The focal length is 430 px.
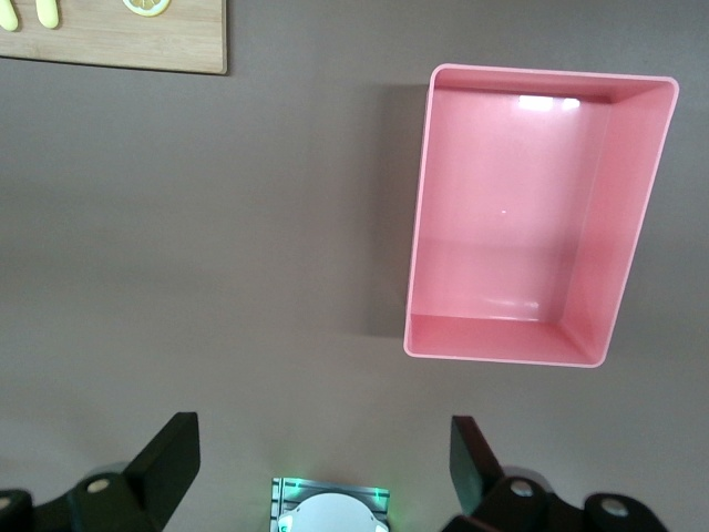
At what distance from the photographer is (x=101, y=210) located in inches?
22.35

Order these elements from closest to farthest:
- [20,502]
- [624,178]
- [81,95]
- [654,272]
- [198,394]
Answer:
[20,502], [624,178], [81,95], [654,272], [198,394]

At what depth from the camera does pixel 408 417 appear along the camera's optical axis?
658 mm

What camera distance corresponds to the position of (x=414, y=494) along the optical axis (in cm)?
70.7

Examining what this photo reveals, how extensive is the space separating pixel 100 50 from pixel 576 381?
76.6 centimetres

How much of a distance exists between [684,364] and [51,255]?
0.91 metres

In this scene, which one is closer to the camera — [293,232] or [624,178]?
[624,178]

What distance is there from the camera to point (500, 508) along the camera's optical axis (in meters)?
0.10

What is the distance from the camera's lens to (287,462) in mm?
694

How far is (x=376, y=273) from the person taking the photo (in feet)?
1.92

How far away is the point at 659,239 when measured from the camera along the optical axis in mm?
557

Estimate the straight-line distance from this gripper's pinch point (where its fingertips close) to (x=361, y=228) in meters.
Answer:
0.42

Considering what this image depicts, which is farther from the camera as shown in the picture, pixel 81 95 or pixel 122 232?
pixel 122 232

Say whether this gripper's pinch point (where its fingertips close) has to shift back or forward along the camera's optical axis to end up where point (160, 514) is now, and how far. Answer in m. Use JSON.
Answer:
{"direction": "back", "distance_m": 0.043}

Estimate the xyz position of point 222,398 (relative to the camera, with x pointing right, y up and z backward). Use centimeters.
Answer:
(-20.8, -20.1, -65.7)

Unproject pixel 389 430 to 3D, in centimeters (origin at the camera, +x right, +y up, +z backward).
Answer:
(5.0, -25.4, -66.7)

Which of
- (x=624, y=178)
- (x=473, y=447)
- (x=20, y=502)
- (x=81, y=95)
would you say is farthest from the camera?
(x=81, y=95)

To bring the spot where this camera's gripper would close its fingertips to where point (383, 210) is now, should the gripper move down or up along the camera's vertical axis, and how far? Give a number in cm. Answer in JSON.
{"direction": "up", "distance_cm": 13.5}

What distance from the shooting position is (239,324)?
615 mm

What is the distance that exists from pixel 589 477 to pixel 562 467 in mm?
50

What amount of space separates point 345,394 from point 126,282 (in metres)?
0.35

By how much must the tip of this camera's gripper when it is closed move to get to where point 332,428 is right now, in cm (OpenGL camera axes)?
(-2.7, -19.1, -50.5)

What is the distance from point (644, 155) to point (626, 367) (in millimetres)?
325

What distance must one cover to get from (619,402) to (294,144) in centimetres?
60.1

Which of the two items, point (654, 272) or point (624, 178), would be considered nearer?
point (624, 178)

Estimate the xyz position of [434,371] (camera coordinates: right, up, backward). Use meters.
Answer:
(0.114, -0.153, -0.631)

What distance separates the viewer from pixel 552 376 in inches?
24.66
